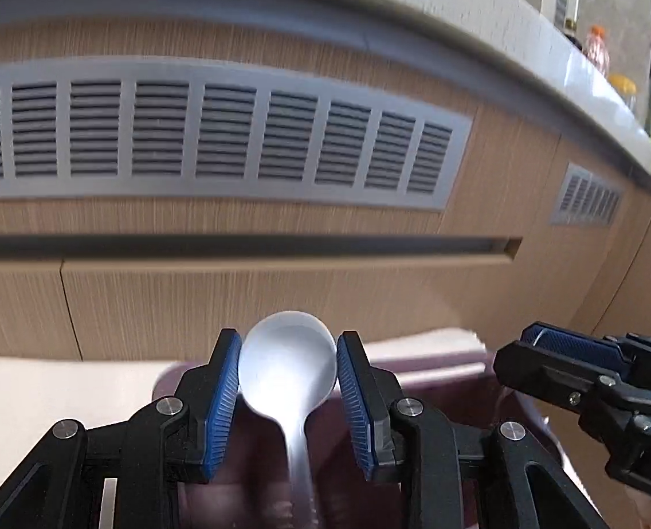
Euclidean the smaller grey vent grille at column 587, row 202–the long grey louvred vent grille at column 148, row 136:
53 centimeters
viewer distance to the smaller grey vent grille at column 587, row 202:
40 centimeters
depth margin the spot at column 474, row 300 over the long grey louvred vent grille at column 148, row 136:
22 centimeters
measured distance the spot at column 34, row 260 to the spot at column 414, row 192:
28 centimeters
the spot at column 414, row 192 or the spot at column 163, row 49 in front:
the spot at column 163, row 49
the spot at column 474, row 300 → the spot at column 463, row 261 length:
7 centimeters
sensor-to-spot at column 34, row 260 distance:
18 centimeters
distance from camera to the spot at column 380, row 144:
22 centimeters
